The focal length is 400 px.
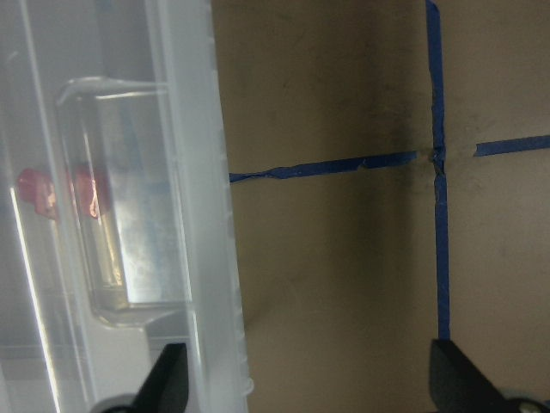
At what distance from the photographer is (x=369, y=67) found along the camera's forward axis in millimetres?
301

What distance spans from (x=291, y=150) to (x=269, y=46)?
7.9cm

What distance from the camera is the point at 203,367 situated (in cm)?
18.5

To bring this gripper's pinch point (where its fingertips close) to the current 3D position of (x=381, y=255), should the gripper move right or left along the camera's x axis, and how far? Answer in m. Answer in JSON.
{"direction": "right", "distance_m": 0.074}

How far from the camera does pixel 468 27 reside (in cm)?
29.4

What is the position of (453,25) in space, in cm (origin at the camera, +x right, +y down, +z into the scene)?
(12.9, -13.2, 29.4)

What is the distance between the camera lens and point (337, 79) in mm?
304

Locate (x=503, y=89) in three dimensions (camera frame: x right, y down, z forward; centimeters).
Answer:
(17.0, -8.8, 30.3)

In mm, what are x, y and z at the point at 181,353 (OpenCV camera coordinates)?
(-35, 52, 139)

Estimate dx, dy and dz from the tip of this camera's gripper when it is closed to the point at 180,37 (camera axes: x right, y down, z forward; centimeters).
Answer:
(-5.6, -13.5, 1.9)

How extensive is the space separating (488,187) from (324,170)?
13.2cm

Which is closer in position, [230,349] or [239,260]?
[230,349]

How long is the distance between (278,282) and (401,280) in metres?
0.10

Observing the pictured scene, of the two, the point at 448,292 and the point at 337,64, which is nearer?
the point at 337,64

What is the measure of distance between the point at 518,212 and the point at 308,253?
17.4 centimetres

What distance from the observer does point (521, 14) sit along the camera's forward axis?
292 millimetres

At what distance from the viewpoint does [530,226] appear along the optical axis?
1.065 ft

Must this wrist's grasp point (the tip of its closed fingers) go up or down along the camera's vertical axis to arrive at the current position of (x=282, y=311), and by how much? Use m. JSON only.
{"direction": "down", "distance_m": 0.033}

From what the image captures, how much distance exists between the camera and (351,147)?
31.4cm

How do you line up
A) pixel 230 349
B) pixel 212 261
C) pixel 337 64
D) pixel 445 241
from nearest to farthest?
pixel 212 261
pixel 230 349
pixel 337 64
pixel 445 241

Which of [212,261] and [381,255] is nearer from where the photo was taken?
[212,261]

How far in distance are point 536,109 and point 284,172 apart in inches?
7.92

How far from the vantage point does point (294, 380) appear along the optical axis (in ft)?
1.17

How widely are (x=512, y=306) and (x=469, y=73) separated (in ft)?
0.65

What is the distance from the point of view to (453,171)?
316mm

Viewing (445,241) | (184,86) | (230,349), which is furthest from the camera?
(445,241)

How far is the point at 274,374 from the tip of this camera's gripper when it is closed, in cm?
21.8
